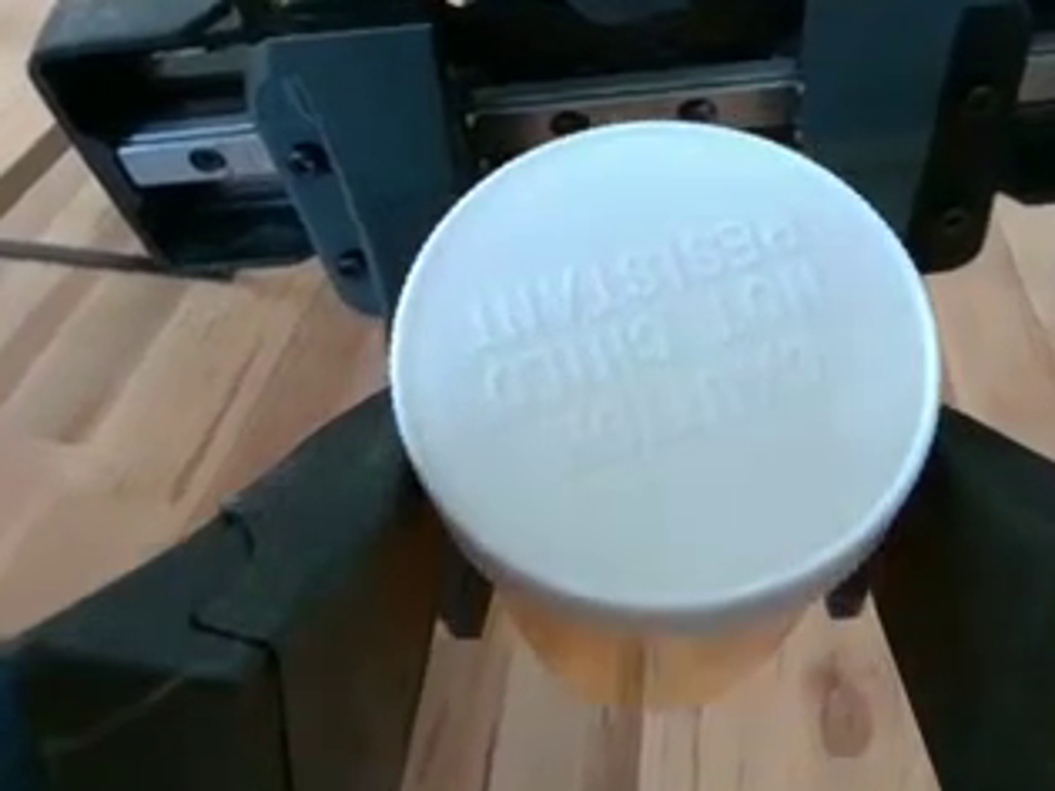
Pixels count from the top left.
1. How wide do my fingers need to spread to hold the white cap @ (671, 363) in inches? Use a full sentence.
The estimated width of the white cap @ (671, 363) is 1.7 in.
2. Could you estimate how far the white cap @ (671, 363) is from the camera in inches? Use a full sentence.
The distance between the lens and the white cap @ (671, 363) is 3.5 in.
